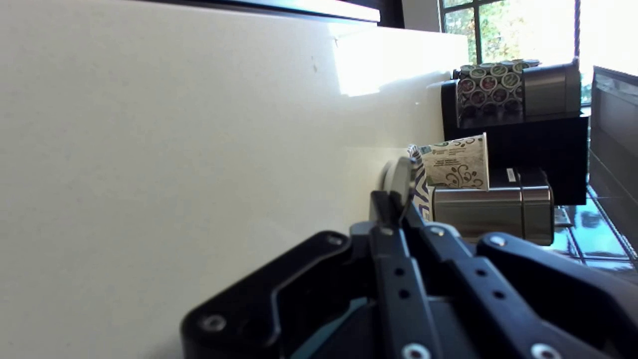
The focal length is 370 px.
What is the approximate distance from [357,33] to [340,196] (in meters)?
0.182

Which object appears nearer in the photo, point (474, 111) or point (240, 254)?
point (240, 254)

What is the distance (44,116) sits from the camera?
11.3 centimetres

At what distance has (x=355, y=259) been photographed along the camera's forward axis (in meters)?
0.122

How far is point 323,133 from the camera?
30.0cm

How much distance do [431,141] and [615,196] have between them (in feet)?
3.426

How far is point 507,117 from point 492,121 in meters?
0.048

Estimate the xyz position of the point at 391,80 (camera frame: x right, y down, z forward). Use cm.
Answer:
(9.6, -13.9, 50.7)

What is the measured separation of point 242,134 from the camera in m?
0.203

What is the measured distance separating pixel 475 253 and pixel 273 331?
74 millimetres

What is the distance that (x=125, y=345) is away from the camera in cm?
13.5

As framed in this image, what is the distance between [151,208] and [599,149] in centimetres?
235.7

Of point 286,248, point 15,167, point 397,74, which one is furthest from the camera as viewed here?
point 397,74

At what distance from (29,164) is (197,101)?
7.7 cm

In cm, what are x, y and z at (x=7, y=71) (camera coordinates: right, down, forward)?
(-9.0, -3.1, 10.5)

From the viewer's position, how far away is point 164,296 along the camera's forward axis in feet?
0.496

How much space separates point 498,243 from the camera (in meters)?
0.118

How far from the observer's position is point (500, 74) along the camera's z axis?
1.124 meters

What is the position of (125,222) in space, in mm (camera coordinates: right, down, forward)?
(-73, 16, 136)

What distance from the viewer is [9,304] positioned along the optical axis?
4.05 inches

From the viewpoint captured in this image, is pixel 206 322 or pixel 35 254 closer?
pixel 206 322

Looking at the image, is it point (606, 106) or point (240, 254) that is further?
point (606, 106)

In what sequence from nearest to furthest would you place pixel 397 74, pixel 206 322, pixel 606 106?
1. pixel 206 322
2. pixel 397 74
3. pixel 606 106
